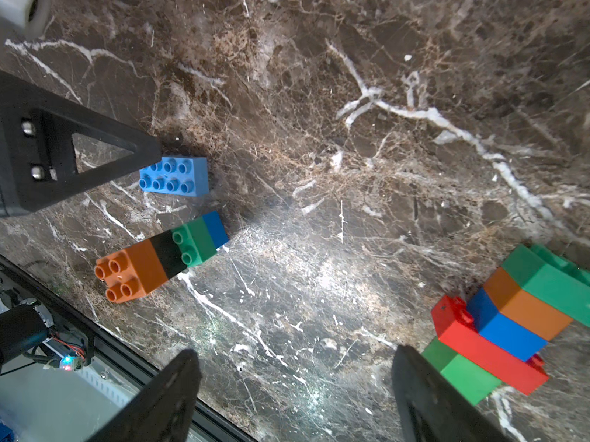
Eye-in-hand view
Distance from the fingertips to the part-built letter at pixel (511,318): 0.15 m.
The distance separating the loose blue brick at pixel (174,177) from the fingertips is 0.19 m.
